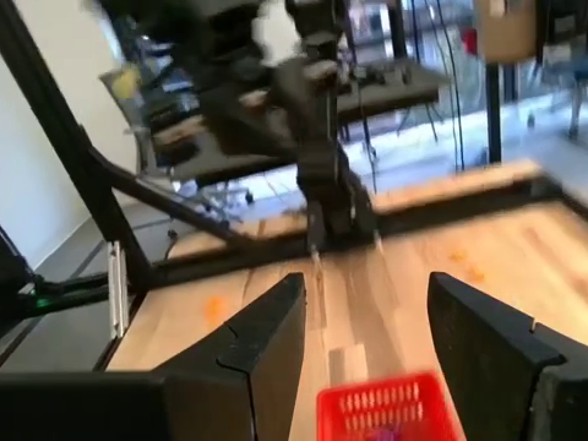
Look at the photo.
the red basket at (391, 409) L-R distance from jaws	4.3 cm right
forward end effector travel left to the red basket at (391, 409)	19.3 cm
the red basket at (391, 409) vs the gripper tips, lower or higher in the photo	lower
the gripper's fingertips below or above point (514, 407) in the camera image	above
